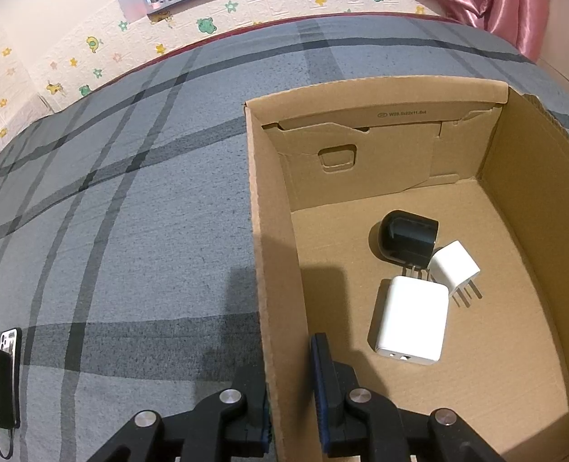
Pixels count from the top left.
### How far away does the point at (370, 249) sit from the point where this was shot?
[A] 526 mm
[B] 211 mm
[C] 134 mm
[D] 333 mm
B

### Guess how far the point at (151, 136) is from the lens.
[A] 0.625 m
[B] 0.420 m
B

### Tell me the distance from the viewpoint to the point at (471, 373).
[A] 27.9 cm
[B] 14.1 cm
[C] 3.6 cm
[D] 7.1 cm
B

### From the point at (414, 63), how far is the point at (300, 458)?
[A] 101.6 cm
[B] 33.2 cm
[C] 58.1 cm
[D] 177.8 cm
C

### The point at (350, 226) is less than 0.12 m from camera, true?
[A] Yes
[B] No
B

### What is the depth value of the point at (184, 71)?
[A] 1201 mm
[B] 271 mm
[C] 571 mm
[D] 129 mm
C

